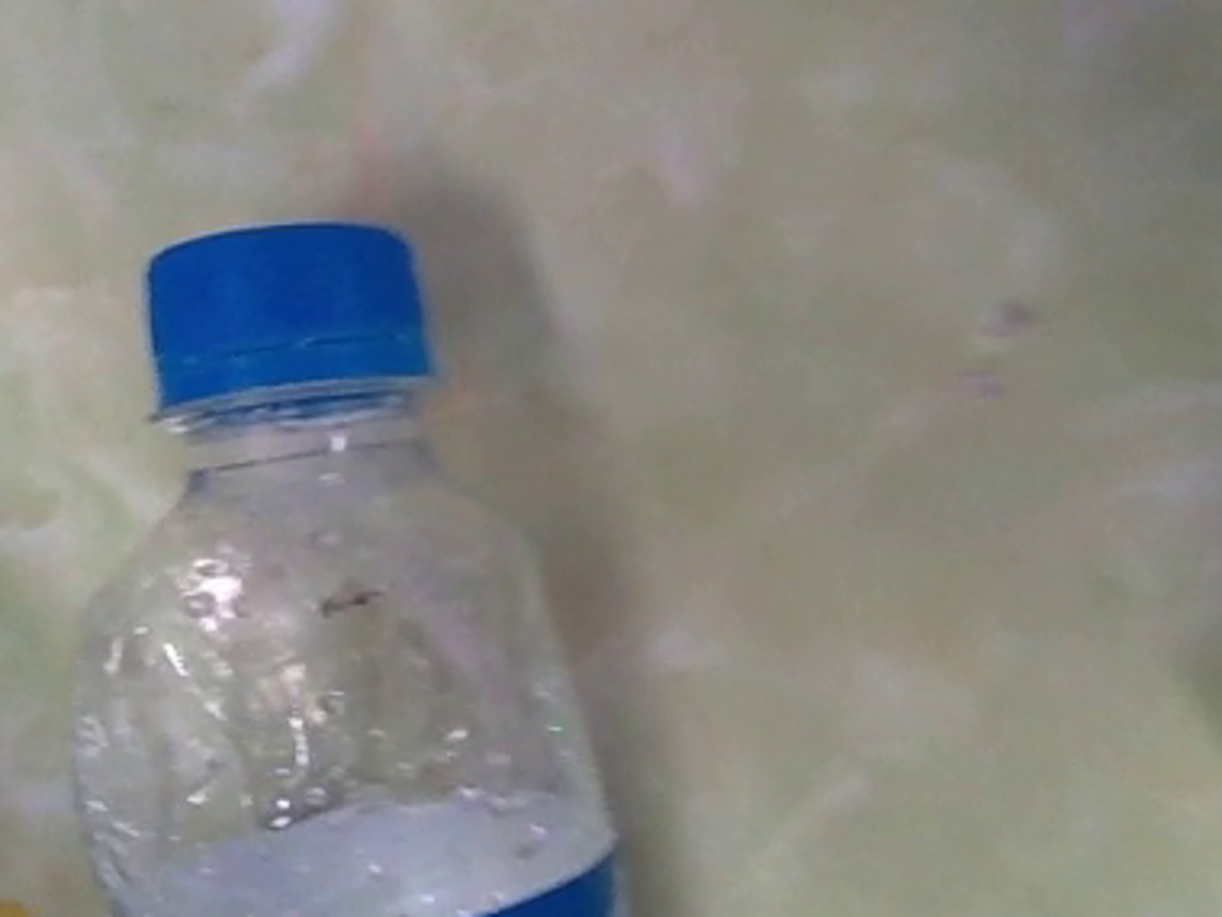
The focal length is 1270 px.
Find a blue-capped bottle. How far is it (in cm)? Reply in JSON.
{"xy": [348, 825], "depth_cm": 12.1}
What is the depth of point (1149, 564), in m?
0.168
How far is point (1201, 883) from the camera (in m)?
0.171
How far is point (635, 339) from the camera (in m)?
0.165
